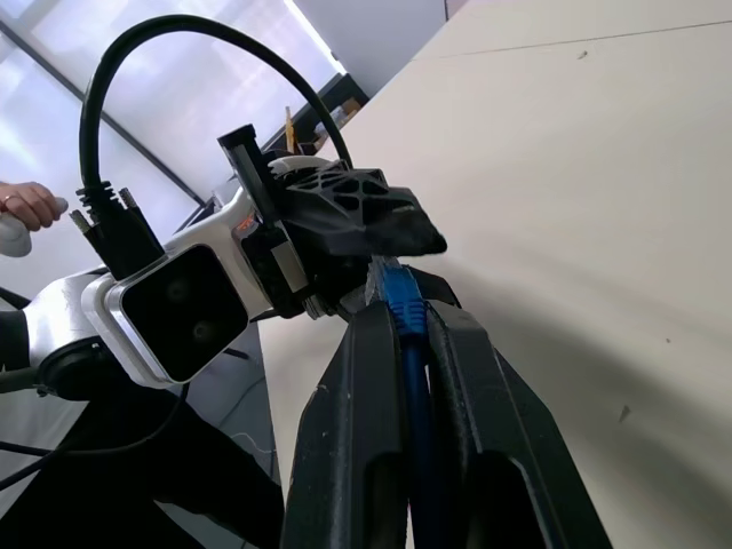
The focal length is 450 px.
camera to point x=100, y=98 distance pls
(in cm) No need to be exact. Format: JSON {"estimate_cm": 14}
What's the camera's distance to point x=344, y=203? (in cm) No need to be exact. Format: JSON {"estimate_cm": 13}
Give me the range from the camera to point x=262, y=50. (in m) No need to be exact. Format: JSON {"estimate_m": 0.18}
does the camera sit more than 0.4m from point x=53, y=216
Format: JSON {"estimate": true}
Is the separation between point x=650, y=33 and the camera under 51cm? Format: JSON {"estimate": true}
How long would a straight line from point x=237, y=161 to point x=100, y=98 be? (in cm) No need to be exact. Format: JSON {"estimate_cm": 5}
